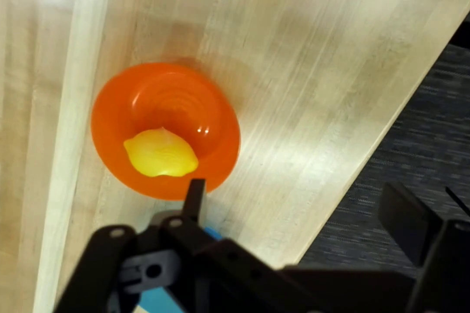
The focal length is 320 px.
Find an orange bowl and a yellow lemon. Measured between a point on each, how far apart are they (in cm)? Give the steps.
Orange bowl: pixel (159, 96), depth ≈ 28.3 cm
Yellow lemon: pixel (161, 154), depth ≈ 26.5 cm
Offset across the image ≈ 5.3 cm
Depth offset = 28.3 - 26.5 = 1.8 cm
Distance = sqrt(offset across the image^2 + depth offset^2) = sqrt(5.3^2 + 1.8^2) = 5.6 cm
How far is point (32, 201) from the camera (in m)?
0.353
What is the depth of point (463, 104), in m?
1.300
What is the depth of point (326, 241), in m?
1.720
